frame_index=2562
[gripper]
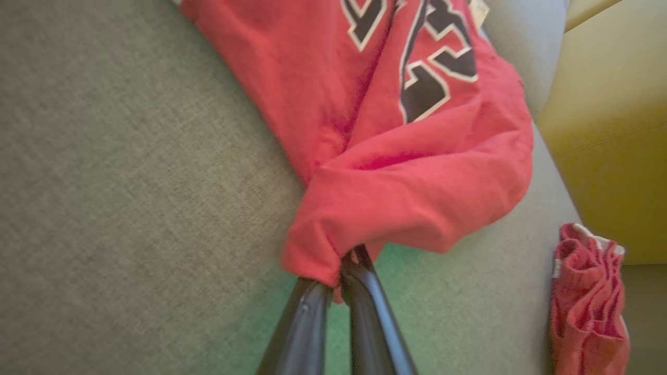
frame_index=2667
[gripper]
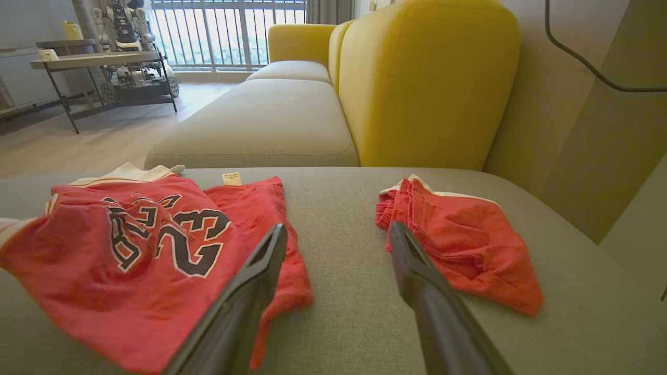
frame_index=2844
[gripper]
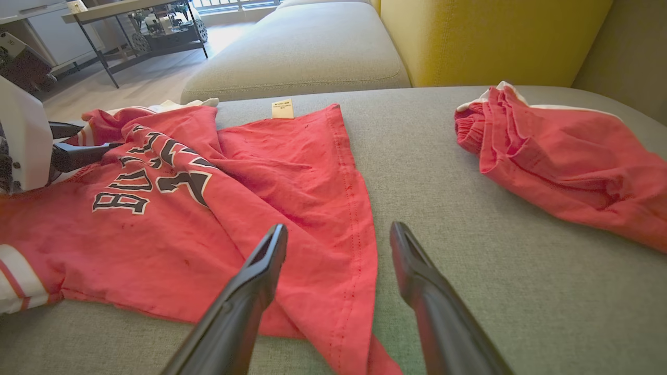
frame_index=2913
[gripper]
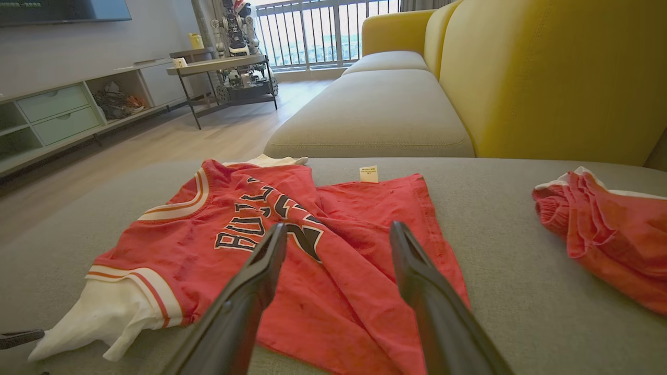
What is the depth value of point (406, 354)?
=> Approx. 16.5 cm.
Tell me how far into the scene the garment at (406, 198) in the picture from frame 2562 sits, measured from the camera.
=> Approx. 9.4 cm.
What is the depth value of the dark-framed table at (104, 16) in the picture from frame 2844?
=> Approx. 151.6 cm.
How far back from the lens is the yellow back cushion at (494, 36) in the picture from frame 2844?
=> Approx. 45.2 cm.
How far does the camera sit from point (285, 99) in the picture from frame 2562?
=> Approx. 10.2 cm.
